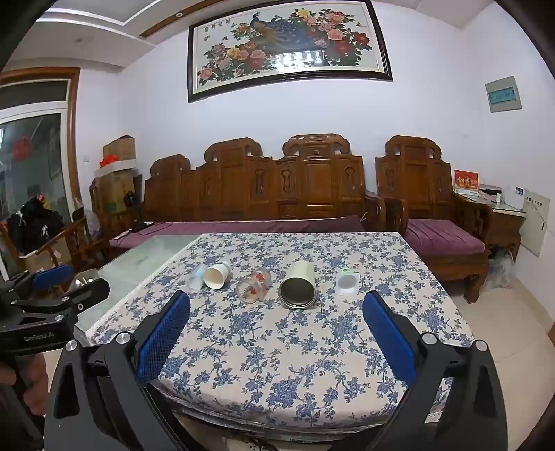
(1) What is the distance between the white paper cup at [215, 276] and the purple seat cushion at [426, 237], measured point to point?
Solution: 110.0 cm.
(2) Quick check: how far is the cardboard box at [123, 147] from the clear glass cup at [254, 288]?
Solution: 229.5 cm.
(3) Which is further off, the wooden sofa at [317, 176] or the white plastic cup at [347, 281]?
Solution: The wooden sofa.
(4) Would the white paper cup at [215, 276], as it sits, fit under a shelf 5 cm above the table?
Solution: No.
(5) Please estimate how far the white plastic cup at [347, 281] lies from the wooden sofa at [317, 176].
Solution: 118.8 cm.
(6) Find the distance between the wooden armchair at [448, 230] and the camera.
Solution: 105.7 cm.
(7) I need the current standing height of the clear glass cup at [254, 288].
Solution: 5.9 cm.
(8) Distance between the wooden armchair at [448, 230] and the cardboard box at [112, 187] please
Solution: 281.8 cm.
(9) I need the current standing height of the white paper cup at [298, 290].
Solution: 8.9 cm.
